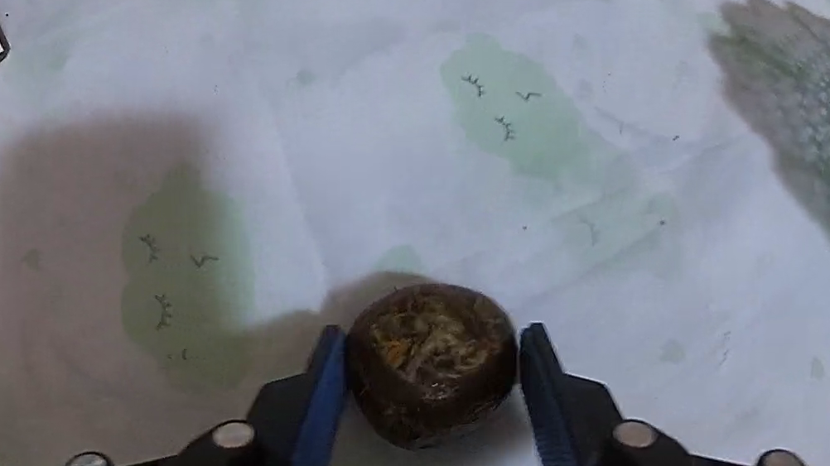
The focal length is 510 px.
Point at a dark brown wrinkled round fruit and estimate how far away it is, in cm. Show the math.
Position in the image: (431, 354)
Endpoints: (354, 392), (512, 327)
Apparent size = sqrt((512 - 354)^2 + (392 - 327)^2) = 171 px
Real size: about 3.9 cm
Depth = focal length * real size / apparent size = 510 * 3.9 / 171 = 11.6 cm
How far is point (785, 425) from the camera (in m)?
0.118
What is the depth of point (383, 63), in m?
0.186
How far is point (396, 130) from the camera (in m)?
0.168
